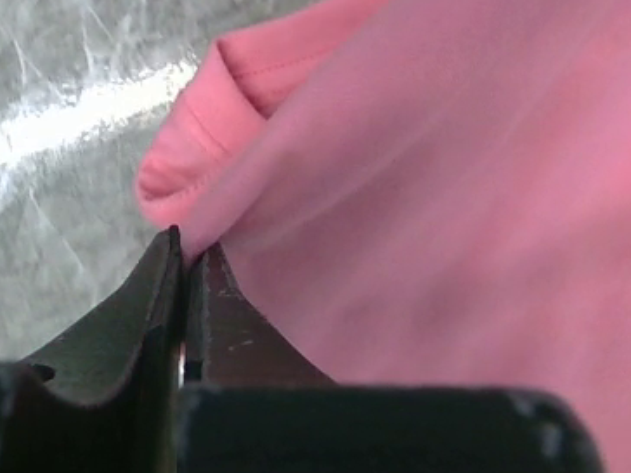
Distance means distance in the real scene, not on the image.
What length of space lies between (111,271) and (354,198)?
0.08 meters

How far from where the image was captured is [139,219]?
199mm

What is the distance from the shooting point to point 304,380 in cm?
7.9

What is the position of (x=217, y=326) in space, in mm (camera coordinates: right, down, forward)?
(-13, 12, 93)

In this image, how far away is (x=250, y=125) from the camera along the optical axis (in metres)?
0.19

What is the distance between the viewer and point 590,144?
19.8 centimetres

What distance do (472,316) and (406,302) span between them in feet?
0.06

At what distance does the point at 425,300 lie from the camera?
0.653ft

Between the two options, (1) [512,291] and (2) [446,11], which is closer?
(2) [446,11]

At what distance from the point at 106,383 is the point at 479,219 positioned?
0.14 metres

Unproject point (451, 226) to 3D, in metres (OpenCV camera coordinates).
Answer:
(0.037, -0.003, 0.196)

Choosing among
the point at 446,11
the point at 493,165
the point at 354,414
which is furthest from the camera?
the point at 493,165

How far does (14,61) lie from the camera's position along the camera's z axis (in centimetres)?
18.5

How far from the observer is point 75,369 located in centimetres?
7.5

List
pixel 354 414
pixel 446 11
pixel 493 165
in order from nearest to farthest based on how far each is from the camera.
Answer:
pixel 354 414
pixel 446 11
pixel 493 165

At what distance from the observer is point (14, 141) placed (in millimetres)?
190

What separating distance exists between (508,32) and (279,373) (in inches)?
5.37

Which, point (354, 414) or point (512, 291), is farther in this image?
point (512, 291)

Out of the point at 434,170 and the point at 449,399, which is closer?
the point at 449,399

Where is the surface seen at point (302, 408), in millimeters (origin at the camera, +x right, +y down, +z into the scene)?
(-1, 8, 34)

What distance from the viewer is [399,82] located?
178 millimetres

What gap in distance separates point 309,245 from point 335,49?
0.174 ft

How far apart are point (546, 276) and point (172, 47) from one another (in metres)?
0.12
